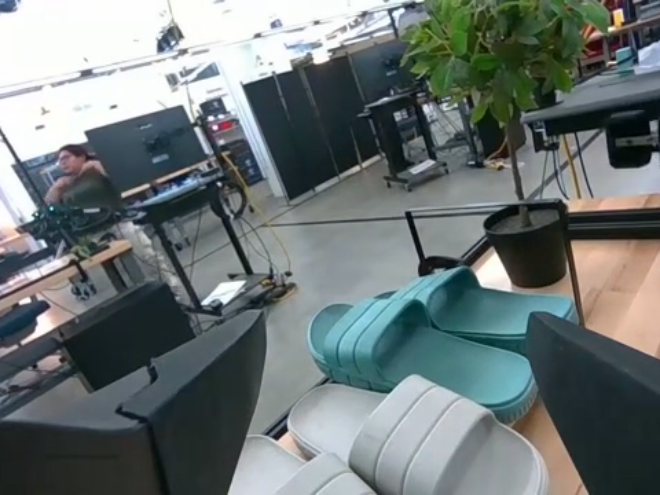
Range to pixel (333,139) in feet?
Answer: about 18.5 ft
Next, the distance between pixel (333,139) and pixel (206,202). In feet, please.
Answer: about 9.3 ft
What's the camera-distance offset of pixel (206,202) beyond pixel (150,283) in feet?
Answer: about 1.5 ft
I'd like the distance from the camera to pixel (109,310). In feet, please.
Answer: about 8.4 ft
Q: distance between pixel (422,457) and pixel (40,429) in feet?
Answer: about 1.0 ft
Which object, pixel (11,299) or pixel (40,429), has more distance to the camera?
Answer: pixel (11,299)
